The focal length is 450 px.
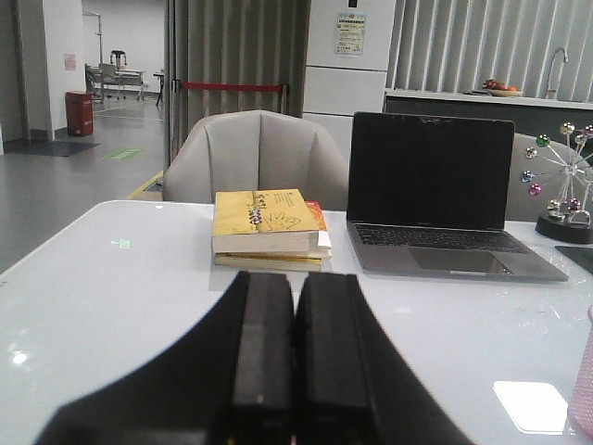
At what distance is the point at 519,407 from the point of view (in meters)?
0.406

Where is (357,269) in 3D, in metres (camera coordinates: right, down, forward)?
(0.087, 0.098, 0.663)

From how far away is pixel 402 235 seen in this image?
0.793 meters

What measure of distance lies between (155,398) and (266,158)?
3.754 ft

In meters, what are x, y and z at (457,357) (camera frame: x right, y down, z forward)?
(0.165, 0.160, 0.473)

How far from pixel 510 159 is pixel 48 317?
77.3 cm

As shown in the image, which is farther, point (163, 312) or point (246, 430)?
point (163, 312)

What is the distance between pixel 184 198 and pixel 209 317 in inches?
39.58

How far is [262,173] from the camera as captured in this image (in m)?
1.205

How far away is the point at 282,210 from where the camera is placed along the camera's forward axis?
0.689 metres

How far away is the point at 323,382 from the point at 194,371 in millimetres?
21

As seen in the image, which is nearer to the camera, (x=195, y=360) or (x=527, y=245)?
(x=195, y=360)

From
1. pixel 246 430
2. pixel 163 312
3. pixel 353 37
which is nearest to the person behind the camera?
pixel 246 430

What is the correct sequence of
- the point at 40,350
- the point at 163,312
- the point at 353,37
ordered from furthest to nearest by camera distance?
1. the point at 353,37
2. the point at 163,312
3. the point at 40,350

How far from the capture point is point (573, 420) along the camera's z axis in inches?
15.21

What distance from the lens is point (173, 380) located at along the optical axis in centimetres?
7.2

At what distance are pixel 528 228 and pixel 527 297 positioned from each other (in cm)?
33.6

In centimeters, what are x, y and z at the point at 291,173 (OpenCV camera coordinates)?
(-1.6, -7.5, 120.0)

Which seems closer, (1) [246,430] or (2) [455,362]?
(1) [246,430]

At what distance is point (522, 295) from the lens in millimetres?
622

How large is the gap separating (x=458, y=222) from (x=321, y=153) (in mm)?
426

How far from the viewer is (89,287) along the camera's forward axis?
565mm

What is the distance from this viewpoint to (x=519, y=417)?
39.2 cm
